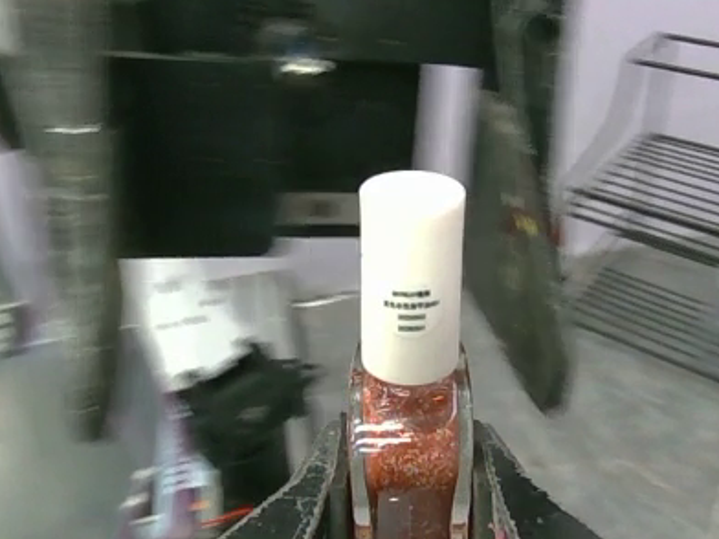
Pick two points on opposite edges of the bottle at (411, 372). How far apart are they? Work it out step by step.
True size ≈ 1.9 cm
Edges: (351, 372), (466, 372)
Size in pixels = 466 - 351 = 115 px
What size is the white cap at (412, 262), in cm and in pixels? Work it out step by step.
True size ≈ 3.3 cm
Edges: (412, 171), (412, 384)
Size in pixels = 384 - 171 = 213 px
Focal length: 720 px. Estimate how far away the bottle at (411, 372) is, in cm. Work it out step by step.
Distance from the camera = focal length × true size / size in pixels = 720 × 1.9 / 115 = 11.9 cm
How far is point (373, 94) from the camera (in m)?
0.178
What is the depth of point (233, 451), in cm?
52.2
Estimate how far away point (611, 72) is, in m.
0.774
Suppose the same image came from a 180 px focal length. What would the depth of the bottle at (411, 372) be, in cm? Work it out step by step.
Distance from the camera = focal length × true size / size in pixels = 180 × 1.9 / 115 = 3.0 cm
